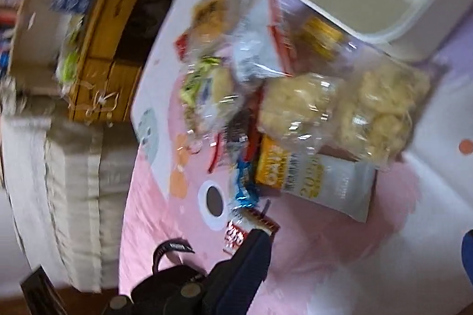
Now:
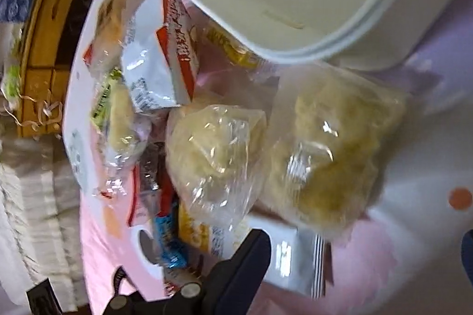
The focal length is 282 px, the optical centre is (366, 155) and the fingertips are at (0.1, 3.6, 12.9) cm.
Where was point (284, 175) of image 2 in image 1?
[351, 124]
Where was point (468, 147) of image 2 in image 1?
[470, 111]
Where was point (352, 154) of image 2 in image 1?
[397, 108]
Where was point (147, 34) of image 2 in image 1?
[260, 28]
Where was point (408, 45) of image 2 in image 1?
[433, 46]
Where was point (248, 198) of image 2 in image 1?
[324, 140]
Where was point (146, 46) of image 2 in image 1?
[259, 35]
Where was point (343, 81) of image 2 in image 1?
[393, 64]
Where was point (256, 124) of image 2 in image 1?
[339, 87]
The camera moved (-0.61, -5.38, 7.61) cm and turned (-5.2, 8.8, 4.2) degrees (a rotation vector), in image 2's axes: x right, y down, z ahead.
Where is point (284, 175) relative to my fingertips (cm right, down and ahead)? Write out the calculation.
In image 1: (351, 124)
Lens distortion: small
With the camera's turn undone = (351, 124) rotated by (5.2, -8.8, -4.2) degrees = (303, 100)
Disparity in y = 100 - 175 = -75 px
Pixels from centre = 100 - 155 = -55 px
Depth = (focal length · move down - pixels from centre · move ahead) / disparity = (282 · (-5.38) - (-55) · 7.61) / (-75) = (-1517.16 - (-418.55)) / (-75) = -1098.61 / (-75) = 14.6 cm
Right of the camera = (x - centre x) · depth / focal length = (284 - 366) · 14.6 / 282 = -4.2 cm
Down from the camera = (y - centre y) · depth / focal length = (175 - 155) · 14.6 / 282 = 1.0 cm
Offset = (right, down, depth) - fingertips = (-4.2, 1.0, 14.6) - (0.1, 3.6, 12.9) = (-4.3, -2.6, 1.7) cm
Would the fingertips close on that exact spot? no
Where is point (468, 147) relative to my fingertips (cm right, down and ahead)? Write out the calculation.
In image 1: (470, 111)
Lens distortion: small
With the camera's turn undone = (470, 111) rotated by (5.2, -8.8, -4.2) degrees = (420, 81)
Disparity in y = 81 - 147 = -66 px
Pixels from centre = 81 - 155 = -74 px
Depth = (focal length · move down - pixels from centre · move ahead) / disparity = (282 · (-5.38) - (-74) · 7.61) / (-66) = (-1517.16 - (-563.14)) / (-66) = -954.02 / (-66) = 14.5 cm
Right of the camera ≈ 5.5 cm
Down from the camera ≈ -0.5 cm
Offset = (right, down, depth) - fingertips = (5.5, -0.5, 14.5) - (0.1, 3.6, 12.9) = (5.4, -4.1, 1.6) cm
Would the fingertips close on that exact spot? no
